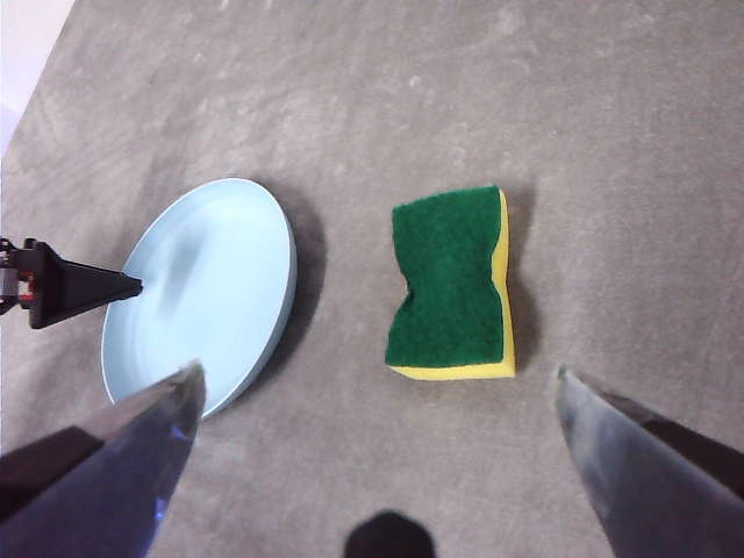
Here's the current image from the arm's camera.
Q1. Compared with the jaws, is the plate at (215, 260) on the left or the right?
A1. left

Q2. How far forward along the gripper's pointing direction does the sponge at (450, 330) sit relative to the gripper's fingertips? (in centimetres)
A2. 12.1

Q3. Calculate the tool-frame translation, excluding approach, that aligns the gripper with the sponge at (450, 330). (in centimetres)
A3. 3.5 to the right, 4.8 down

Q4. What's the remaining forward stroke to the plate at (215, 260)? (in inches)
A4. 11.1

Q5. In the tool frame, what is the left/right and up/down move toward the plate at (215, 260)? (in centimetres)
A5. 13.2 to the left, 6.8 down

